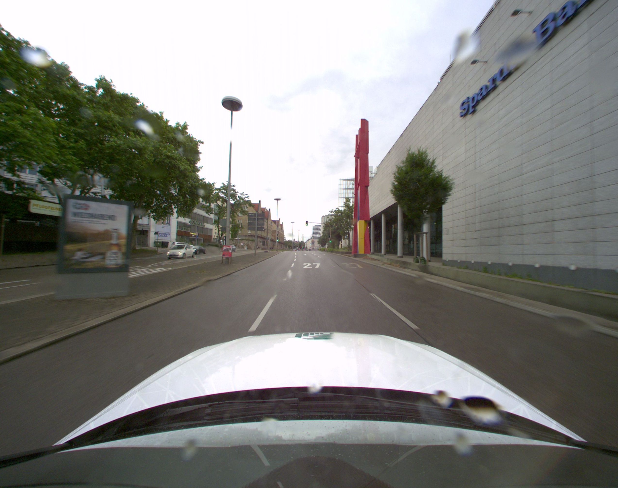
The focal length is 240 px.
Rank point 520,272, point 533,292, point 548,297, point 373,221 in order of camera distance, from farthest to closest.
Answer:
point 373,221, point 520,272, point 533,292, point 548,297

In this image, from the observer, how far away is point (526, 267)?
38.1 ft

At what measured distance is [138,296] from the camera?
6639mm

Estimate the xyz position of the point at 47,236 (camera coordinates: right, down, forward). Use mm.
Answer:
(-27172, -780, 24842)

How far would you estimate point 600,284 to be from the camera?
8576 millimetres

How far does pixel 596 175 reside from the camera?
8.73 metres

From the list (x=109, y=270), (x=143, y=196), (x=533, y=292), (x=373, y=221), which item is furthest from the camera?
(x=373, y=221)

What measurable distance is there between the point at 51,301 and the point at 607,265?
55.9 feet

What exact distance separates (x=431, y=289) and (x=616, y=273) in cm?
659

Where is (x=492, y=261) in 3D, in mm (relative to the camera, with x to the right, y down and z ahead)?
(10907, 1009, 13951)

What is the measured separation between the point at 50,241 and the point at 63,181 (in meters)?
13.3

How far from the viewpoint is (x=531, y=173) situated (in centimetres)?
1141

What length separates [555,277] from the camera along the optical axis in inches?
401

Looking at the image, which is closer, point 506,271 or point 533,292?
point 533,292

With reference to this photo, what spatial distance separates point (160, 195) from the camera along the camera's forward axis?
103 feet

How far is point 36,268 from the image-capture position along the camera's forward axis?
14896 millimetres

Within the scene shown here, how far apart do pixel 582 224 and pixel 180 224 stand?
209 feet

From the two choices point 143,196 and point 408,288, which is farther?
point 143,196

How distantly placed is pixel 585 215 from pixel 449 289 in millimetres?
6748

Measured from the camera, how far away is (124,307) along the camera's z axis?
18.4ft

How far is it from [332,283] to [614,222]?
10.2m

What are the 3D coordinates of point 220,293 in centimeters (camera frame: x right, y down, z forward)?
(-278, 155, 747)
